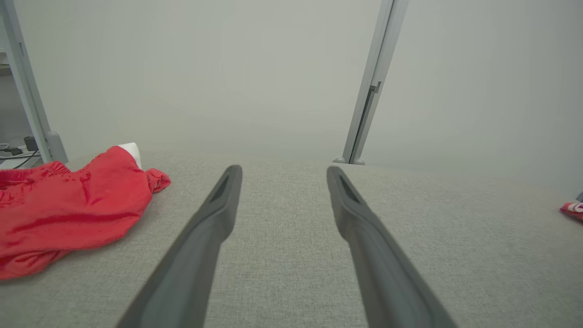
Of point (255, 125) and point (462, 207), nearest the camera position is point (462, 207).
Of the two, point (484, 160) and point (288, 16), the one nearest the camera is point (288, 16).
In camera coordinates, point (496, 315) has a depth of 20.0 centimetres.
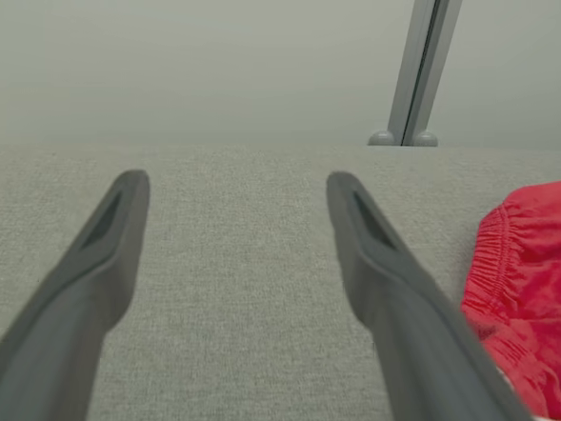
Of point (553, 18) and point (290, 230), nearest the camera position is point (290, 230).
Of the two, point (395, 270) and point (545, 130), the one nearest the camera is point (395, 270).
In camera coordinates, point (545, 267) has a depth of 26.9 centimetres.
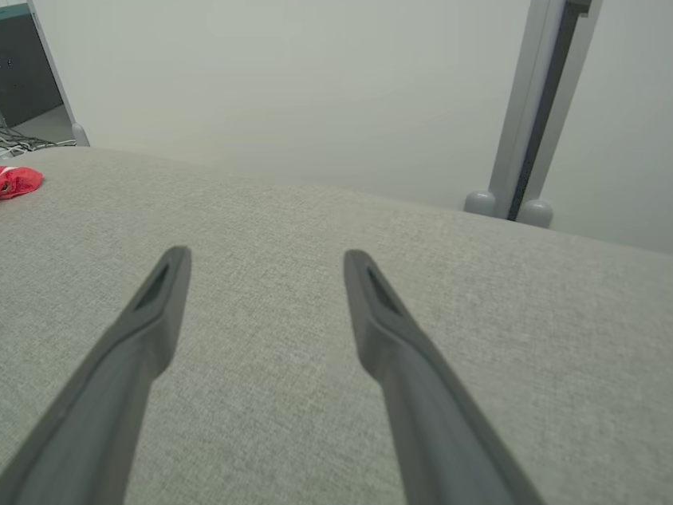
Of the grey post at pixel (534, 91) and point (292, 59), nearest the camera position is the grey post at pixel (534, 91).
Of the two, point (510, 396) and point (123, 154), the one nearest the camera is point (510, 396).
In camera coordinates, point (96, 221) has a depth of 30.2 centimetres.
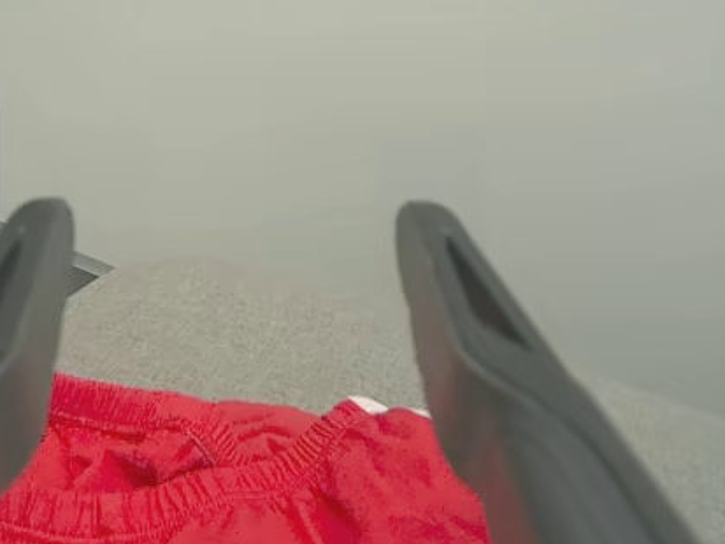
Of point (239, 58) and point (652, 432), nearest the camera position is point (652, 432).
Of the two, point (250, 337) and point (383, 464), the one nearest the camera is point (383, 464).
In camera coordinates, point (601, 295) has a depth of 74.9 centimetres.
